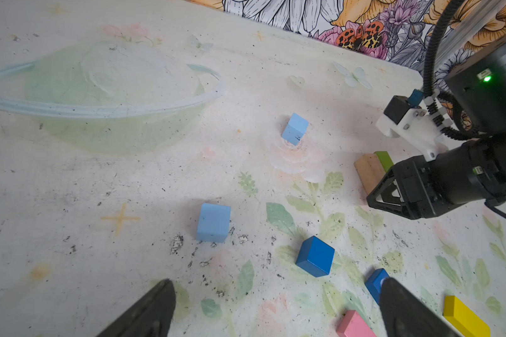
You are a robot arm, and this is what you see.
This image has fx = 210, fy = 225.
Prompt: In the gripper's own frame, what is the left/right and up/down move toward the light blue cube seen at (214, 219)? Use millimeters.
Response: Left: 64mm, down: 50mm

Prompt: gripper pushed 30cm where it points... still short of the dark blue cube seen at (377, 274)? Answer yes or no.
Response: No

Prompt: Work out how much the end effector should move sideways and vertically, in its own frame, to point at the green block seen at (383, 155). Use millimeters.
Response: Right: 189mm, down: 56mm

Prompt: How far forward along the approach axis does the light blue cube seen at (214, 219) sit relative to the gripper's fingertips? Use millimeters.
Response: Approx. 112mm

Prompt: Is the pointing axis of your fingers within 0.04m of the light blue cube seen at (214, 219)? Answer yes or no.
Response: No

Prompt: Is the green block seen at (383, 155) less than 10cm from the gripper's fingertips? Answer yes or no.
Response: No

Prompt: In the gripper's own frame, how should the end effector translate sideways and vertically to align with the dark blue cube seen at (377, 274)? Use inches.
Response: Right: 5.1in, down: 5.8in

